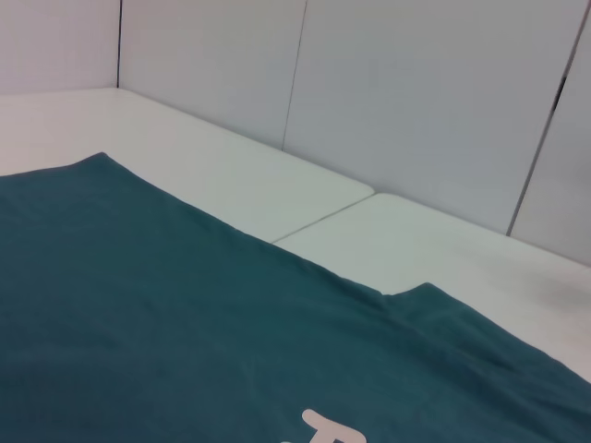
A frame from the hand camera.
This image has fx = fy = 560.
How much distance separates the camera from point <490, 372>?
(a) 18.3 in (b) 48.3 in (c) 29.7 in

(a)

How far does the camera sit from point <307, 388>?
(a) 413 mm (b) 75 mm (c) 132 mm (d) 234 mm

(a)

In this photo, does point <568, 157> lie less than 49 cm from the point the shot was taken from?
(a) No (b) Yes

(a)

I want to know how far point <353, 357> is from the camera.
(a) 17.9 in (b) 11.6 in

(a)

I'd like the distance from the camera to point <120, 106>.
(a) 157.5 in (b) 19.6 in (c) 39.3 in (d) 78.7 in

(c)

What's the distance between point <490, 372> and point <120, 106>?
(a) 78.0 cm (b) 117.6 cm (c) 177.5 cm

(a)

